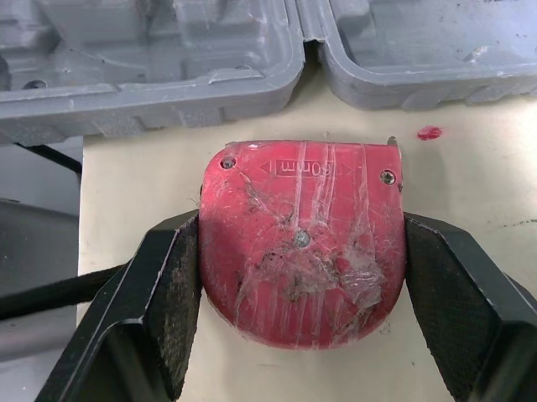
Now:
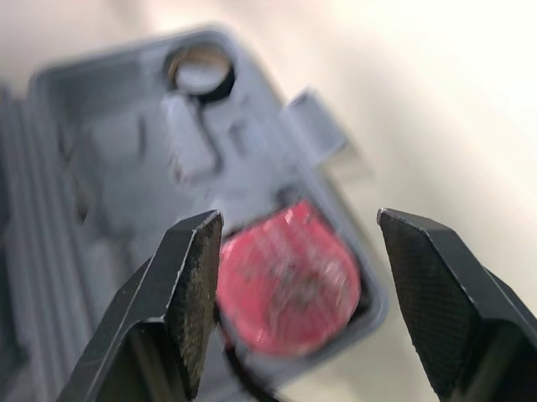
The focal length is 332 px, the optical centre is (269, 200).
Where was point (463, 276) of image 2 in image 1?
on the gripper
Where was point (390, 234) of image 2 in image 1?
on the gripper
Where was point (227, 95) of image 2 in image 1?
out of view
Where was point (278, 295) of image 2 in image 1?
moved
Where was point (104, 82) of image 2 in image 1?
out of view
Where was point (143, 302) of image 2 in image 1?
on the gripper
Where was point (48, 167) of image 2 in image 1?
out of view
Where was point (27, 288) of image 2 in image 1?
out of view
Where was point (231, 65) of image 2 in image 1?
out of view
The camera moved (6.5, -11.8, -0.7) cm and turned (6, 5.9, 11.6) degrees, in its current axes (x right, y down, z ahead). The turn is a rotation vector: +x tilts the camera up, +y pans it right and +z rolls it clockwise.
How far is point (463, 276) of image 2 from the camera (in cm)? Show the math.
Same point in image 1: it moves with the camera, so can't triangulate
Depth ≈ 6.2 cm
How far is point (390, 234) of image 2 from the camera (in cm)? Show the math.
Same point in image 1: it moves with the camera, so can't triangulate
Depth ≈ 9.5 cm
